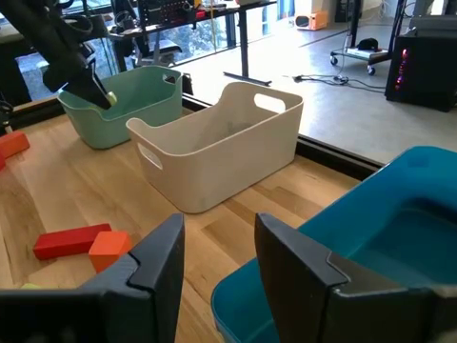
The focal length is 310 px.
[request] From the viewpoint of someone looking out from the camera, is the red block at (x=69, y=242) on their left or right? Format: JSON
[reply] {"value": "left"}
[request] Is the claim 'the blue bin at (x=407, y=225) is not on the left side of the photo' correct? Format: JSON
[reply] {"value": "yes"}
